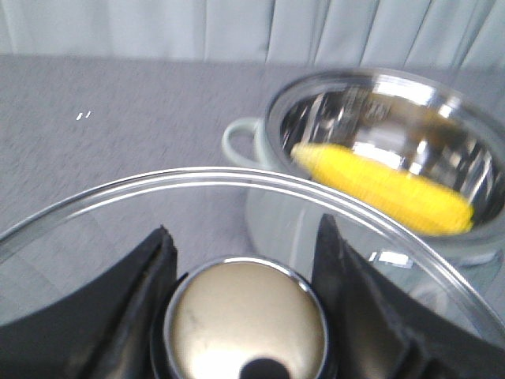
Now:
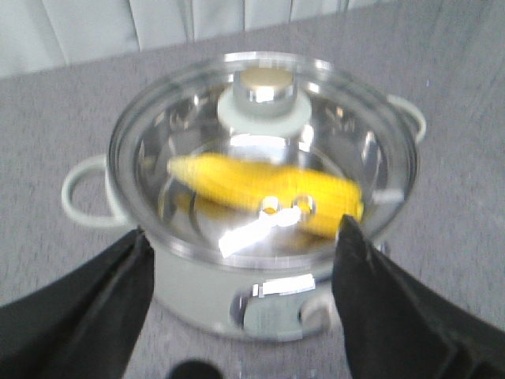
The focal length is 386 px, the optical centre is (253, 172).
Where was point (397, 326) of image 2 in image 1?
on the gripper
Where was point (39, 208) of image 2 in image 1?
[169, 163]
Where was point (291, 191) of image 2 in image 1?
[407, 193]
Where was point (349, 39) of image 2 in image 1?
[461, 91]
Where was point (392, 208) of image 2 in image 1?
out of view
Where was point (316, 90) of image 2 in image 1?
[447, 112]
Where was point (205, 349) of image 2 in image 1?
hidden
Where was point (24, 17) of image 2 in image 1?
[187, 13]
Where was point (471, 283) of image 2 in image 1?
out of view
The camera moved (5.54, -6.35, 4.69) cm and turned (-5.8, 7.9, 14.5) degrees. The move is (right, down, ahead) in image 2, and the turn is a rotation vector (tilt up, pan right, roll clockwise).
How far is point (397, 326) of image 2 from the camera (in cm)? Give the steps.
Match in image 1: it moves with the camera, so can't triangulate
Depth by eye ~ 8.2 cm
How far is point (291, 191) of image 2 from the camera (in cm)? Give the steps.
Match in image 1: (407, 193)
Lens distortion: small
With the camera's turn undone = (407, 193) rotated by (5.8, -7.9, -14.5) degrees = (345, 123)
Shift in y = 123 - 191 = -68 px
Pixels from centre = 123 - 172 = -49 px
Depth = (focal length * move down - pixels from centre * move ahead) / shift = (386 * (-6.35) - (-49) * 4.69) / (-68) = (-2451.1 - (-229.81)) / (-68) = -2221.29 / (-68) = 32.7 cm
